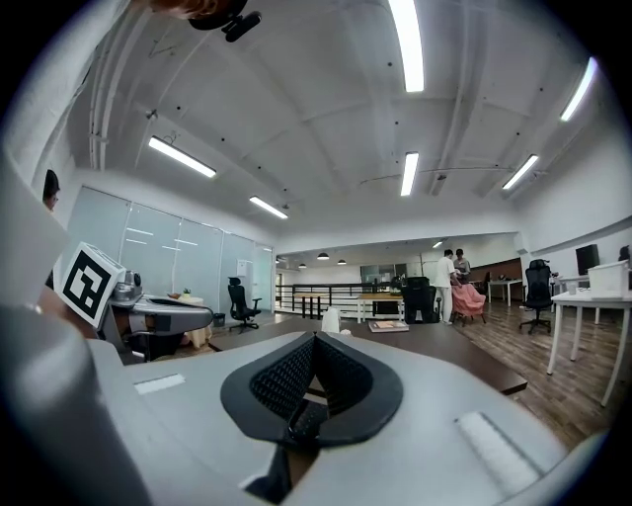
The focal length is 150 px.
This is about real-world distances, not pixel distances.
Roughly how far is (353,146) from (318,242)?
9.033ft

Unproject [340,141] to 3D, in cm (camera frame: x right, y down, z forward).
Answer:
(46.9, -222.2, 247.2)

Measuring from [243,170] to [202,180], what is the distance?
1.17 m

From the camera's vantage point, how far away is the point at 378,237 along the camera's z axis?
3827 mm

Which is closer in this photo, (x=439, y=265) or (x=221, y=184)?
(x=439, y=265)

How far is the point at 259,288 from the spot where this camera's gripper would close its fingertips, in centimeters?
472.0

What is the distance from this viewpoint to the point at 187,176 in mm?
2536

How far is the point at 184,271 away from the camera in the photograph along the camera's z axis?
2.47 meters

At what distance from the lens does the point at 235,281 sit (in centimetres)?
269.1

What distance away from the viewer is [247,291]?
3930 mm

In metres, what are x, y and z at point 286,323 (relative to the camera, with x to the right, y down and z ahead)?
(-0.227, 0.525, 1.092)

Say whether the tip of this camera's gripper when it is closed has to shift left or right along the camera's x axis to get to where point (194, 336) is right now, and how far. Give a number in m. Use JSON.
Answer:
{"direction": "left", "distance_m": 1.769}

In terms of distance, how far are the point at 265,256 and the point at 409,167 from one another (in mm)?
4441

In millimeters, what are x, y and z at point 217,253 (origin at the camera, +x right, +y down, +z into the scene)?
(-2382, -63, 3243)

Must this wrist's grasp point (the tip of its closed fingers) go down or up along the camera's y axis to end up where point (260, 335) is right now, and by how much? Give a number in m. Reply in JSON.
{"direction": "down", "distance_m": 0.415}

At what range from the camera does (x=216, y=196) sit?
10.773 ft

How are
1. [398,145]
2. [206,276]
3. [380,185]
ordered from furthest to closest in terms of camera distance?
1. [380,185]
2. [206,276]
3. [398,145]

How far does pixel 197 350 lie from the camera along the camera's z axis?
1.59m

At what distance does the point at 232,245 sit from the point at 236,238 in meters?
0.24

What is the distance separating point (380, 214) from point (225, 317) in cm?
486.6

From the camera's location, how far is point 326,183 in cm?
369.7

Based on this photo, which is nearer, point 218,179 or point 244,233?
point 218,179

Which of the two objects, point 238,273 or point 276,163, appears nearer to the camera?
point 276,163

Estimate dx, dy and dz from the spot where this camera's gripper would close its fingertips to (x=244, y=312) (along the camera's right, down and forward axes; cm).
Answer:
(-138.6, 105.0, 253.7)

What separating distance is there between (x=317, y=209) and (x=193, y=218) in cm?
352.9

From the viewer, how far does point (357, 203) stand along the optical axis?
4226 mm

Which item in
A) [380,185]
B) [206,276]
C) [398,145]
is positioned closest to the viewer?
[398,145]
